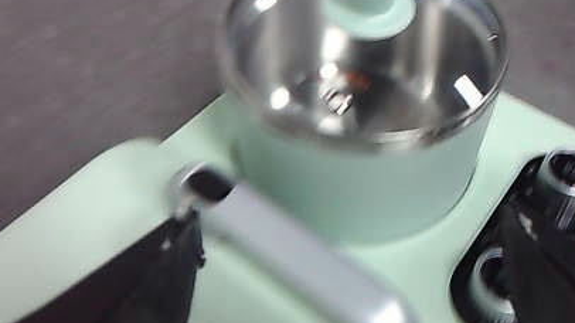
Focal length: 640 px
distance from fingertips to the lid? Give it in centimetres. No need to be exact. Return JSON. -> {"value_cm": 23}
